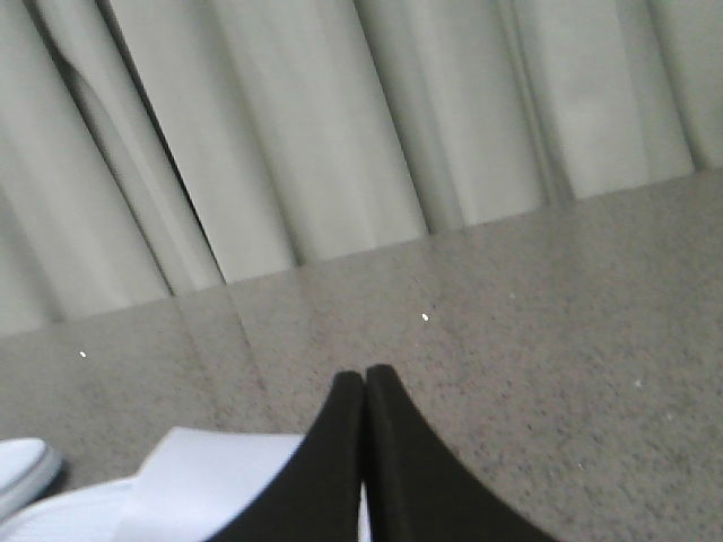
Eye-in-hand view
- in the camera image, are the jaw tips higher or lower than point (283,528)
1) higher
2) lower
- 1
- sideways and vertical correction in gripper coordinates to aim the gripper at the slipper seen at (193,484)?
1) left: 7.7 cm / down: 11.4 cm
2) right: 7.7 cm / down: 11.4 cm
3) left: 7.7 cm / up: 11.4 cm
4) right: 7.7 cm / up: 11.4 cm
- 1
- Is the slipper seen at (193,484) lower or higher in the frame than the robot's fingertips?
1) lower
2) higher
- 1
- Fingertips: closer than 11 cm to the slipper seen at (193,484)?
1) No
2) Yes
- 1
